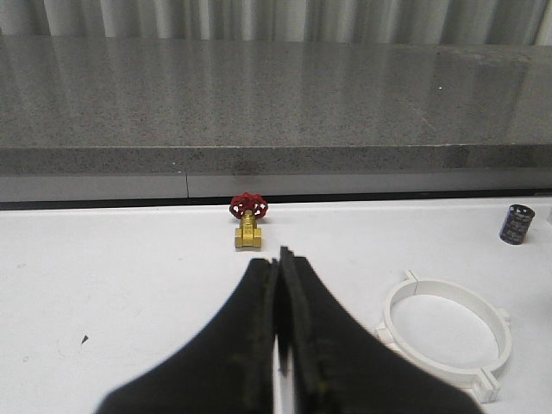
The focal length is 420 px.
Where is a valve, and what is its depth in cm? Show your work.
Location: (247, 207)
Opposite edges: (248, 193), (248, 246)
Apparent span = 246 - 193 = 53 px
Actual span ≈ 7.1 cm
Distance = focal length * actual span / apparent span = 420 * 7.1 / 53 = 56.3 cm
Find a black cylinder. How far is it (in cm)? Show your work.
Location: (520, 216)
Opposite edges: (509, 243), (524, 205)
Apparent span = sqrt((524 - 509)^2 + (243 - 205)^2) = 41 px
Actual span ≈ 5.3 cm
Distance = focal length * actual span / apparent span = 420 * 5.3 / 41 = 54.3 cm
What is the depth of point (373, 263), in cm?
51.8
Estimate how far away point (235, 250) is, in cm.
53.2
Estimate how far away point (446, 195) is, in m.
0.648
